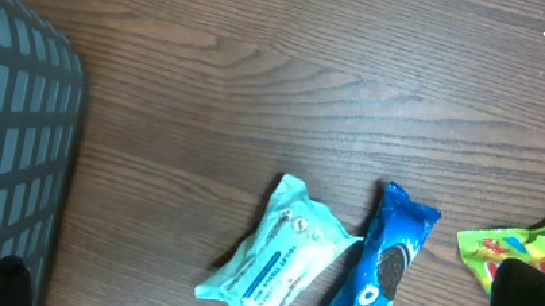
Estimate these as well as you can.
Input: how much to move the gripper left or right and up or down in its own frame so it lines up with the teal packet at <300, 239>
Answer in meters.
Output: To line the gripper up with the teal packet at <300, 239> in its own frame, it should move 0.036 m right and 0.166 m down.
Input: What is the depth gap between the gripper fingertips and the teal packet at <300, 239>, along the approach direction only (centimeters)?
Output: Something like 21.0 cm.
